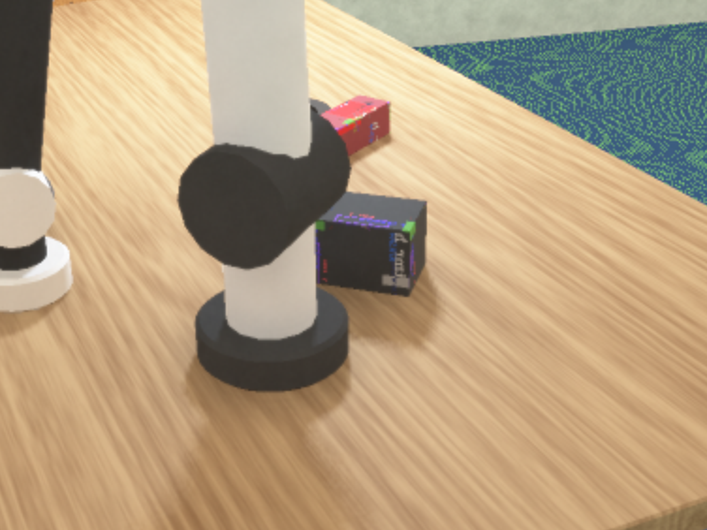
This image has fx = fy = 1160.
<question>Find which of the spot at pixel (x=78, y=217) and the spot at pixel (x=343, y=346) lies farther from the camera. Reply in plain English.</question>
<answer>I'd go with the spot at pixel (x=78, y=217).</answer>
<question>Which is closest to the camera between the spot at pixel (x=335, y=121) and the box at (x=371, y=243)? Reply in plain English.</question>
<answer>The box at (x=371, y=243), I think.</answer>
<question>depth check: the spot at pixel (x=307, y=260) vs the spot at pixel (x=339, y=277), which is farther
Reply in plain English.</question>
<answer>The spot at pixel (x=339, y=277), by depth.</answer>
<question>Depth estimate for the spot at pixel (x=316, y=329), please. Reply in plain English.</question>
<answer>It's roughly 93.4 cm from the lens.</answer>
